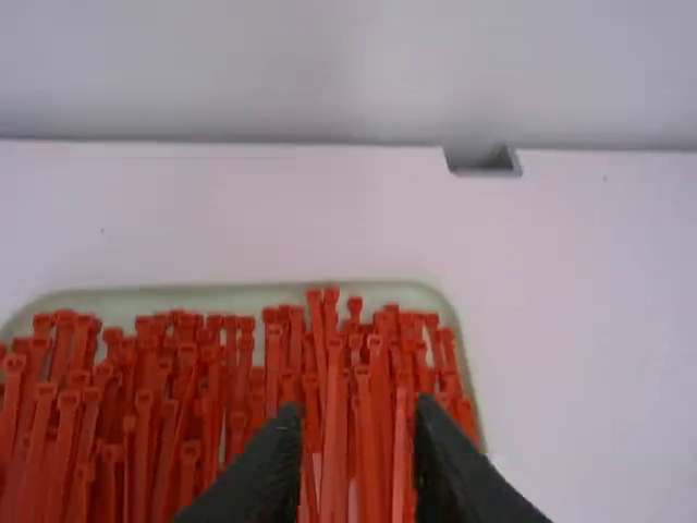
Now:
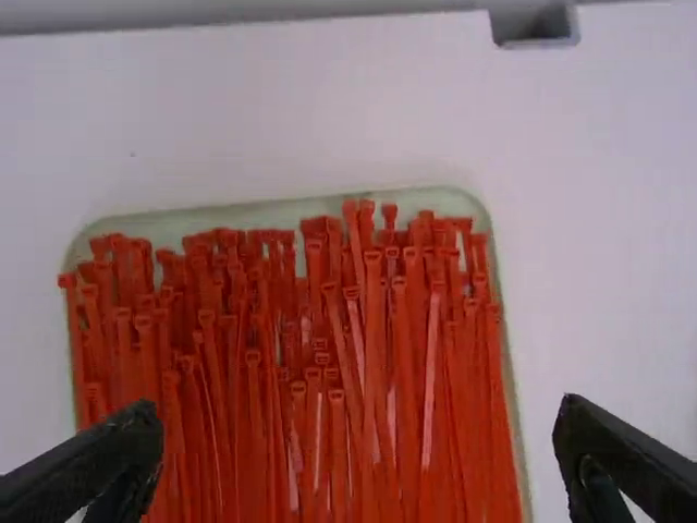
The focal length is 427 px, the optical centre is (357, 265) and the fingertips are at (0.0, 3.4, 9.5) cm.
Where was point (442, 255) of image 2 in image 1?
[408, 347]
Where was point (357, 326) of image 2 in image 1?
[315, 418]
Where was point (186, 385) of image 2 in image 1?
[103, 483]
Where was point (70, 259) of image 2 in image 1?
[5, 331]
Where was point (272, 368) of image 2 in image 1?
[212, 467]
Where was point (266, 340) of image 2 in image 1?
[209, 431]
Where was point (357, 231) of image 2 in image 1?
[320, 320]
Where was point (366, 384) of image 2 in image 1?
[322, 490]
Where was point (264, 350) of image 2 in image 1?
[205, 443]
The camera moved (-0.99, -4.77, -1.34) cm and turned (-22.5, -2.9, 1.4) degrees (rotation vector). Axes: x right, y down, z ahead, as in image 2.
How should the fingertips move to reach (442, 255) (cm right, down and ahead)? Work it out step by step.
Same point in image 1: (408, 347)
Lens distortion: small
With the camera's turn undone = (408, 347) rotated by (22.5, 2.9, -1.4) degrees = (430, 176)
Parallax in y = 176 − 255 = -79 px
Pixels from centre = 176 − 265 = -89 px
Depth = (focal length × move down − pixels from centre × move ahead) ÷ parallax = (427 × (-4.77) − (-89) × (-1.34)) ÷ (-79) = (-2036.79 − 119.26) ÷ (-79) = -2156.05 ÷ (-79) = 27.3 cm
Right of the camera = (x − centre x) × depth ÷ focal length = (442 − 357) × 27.3 ÷ 427 = 5.4 cm
Down from the camera = (y − centre y) × depth ÷ focal length = (255 − 265) × 27.3 ÷ 427 = -0.6 cm
From the fingertips = (right, down, depth) − fingertips = (5.4, -0.6, 27.3) − (0.0, 3.4, 9.5) = (5.4, -4.0, 17.8) cm
Would the fingertips close on that exact spot? no
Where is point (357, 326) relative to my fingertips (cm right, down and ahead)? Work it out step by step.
Same point in image 1: (315, 418)
Lens distortion: small
With the camera's turn undone = (315, 418) rotated by (22.5, 2.9, -1.4) degrees = (340, 245)
Parallax in y = 245 − 326 = -81 px
Pixels from centre = 245 − 265 = -20 px
Depth = (focal length × move down − pixels from centre × move ahead) ÷ parallax = (427 × (-4.77) − (-20) × (-1.34)) ÷ (-81) = (-2036.79 − 26.8) ÷ (-81) = -2063.59 ÷ (-81) = 25.5 cm
Right of the camera = (x − centre x) × depth ÷ focal length = (357 − 357) × 25.5 ÷ 427 = 0.0 cm
Down from the camera = (y − centre y) × depth ÷ focal length = (326 − 265) × 25.5 ÷ 427 = 3.6 cm
From the fingertips = (right, down, depth) − fingertips = (0.0, 3.6, 25.5) − (0.0, 3.4, 9.5) = (0.0, 0.2, 16.0) cm
Would the fingertips close on that exact spot? no
